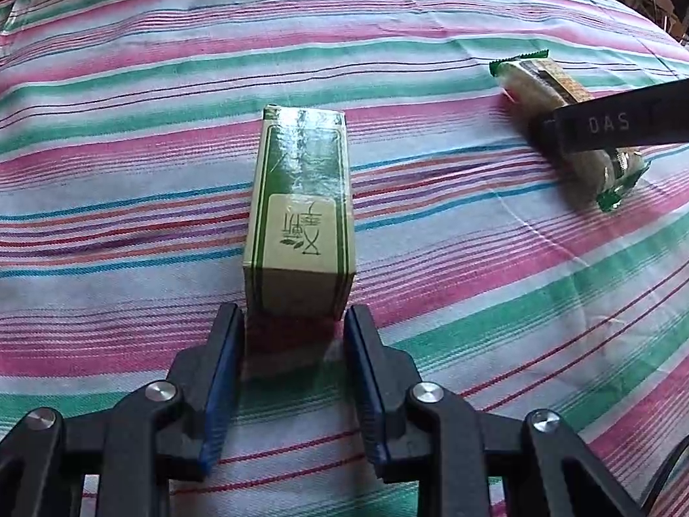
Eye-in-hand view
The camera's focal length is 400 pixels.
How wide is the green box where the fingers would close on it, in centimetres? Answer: 2.7 cm
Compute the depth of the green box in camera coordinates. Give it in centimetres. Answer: 10.0 cm
